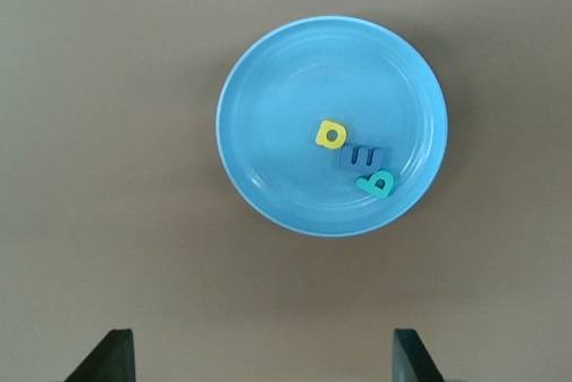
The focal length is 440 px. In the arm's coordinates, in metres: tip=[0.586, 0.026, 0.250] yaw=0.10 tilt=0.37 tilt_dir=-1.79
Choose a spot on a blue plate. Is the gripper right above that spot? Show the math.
Blue plate: pixel (341, 69)
Where the gripper would land: (314, 121)
Gap right in the picture ≈ 0.023 m
Gap up in the picture ≈ 0.046 m
Picture right, in the arm's axes = (cos(yaw), sin(yaw)) = (cos(0.10), sin(0.10)) = (0.995, 0.100)
Picture up, in the arm's axes = (-sin(yaw), cos(yaw)) = (-0.100, 0.995)
Move = gap right * picture right + gap up * picture up = 0.023 * (0.995, 0.100) + 0.046 * (-0.100, 0.995) = (0.018, 0.048) m
Goal = tip + move = (0.586, 0.026) + (0.018, 0.048) = (0.604, 0.074) m
Length of the move = sqrt(0.018^2 + 0.048^2) = 0.051 m
Lined up (within 0.02 m)? 0.051 >= 0.02, so no
